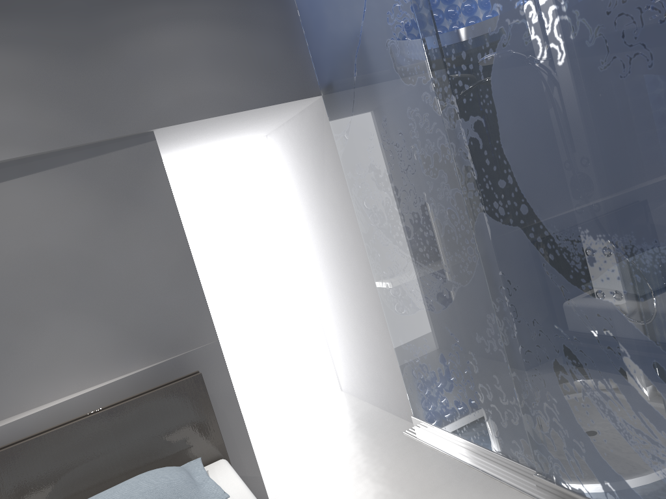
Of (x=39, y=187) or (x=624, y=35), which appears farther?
(x=39, y=187)

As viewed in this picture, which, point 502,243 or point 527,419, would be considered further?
point 527,419

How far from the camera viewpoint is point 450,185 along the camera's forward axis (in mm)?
2418

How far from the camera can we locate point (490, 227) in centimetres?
224

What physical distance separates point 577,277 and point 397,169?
1081mm

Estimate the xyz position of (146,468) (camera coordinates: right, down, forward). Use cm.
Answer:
(-83, 98, 257)

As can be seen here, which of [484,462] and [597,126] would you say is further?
[484,462]

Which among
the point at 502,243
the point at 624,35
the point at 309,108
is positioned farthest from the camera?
the point at 309,108

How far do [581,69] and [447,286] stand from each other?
4.02 ft

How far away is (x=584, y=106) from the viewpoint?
1698 mm

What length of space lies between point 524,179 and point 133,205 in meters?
1.83

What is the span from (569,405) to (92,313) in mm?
2109

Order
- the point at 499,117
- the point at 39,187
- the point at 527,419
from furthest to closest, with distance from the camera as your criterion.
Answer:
the point at 39,187 → the point at 527,419 → the point at 499,117

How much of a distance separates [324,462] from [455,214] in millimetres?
1706

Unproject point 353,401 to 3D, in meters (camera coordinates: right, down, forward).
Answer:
(0.15, 1.08, 4.12)

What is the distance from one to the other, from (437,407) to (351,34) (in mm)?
1957

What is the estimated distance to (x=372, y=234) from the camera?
3155mm

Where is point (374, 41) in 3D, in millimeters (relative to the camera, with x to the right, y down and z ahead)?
(189, -935, 2596)

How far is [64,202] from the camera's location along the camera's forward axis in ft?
8.81

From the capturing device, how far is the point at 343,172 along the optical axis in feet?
10.8

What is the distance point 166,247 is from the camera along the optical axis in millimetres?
2863

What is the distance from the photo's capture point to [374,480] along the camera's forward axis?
2.93 metres

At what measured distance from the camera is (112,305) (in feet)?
9.04
